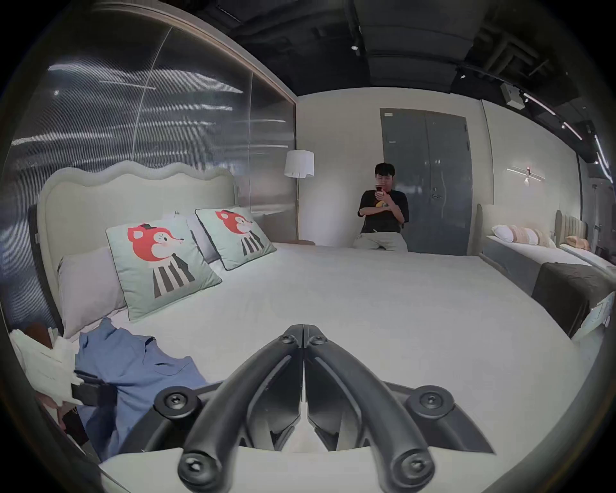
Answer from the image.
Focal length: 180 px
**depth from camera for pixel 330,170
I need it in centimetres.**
About 268.7 centimetres

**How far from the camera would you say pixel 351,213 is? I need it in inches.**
About 107.8 inches

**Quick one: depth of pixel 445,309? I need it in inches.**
About 18.6 inches

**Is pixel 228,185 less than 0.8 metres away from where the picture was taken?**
No

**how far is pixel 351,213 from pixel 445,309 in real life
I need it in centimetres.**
About 239.1 centimetres

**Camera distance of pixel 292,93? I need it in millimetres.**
About 2354 millimetres

